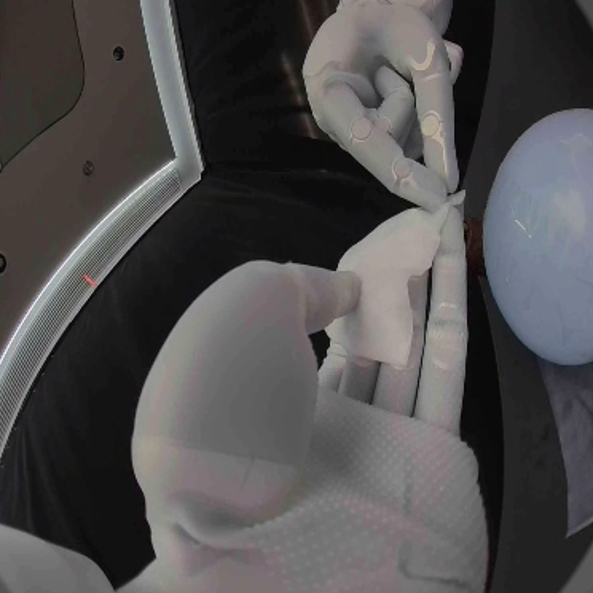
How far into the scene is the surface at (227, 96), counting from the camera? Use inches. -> 42.2in
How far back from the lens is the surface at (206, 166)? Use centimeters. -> 140.4cm
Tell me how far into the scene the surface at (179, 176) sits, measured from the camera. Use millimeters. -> 1247mm
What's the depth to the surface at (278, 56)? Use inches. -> 33.2in
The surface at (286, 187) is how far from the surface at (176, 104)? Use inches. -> 35.0in
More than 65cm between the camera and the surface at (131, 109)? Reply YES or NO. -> YES
